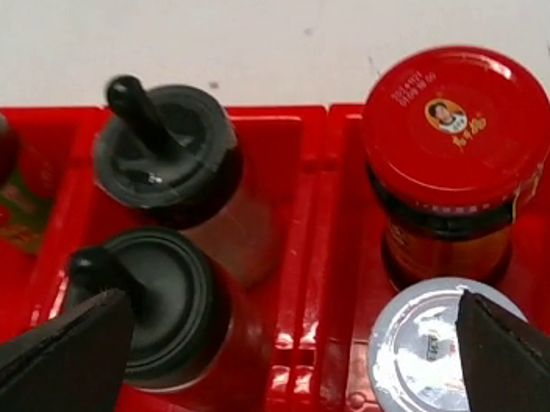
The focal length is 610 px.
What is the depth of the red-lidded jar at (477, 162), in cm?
20.2
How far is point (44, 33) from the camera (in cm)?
45.7
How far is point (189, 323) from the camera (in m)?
0.225
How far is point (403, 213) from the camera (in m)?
0.223
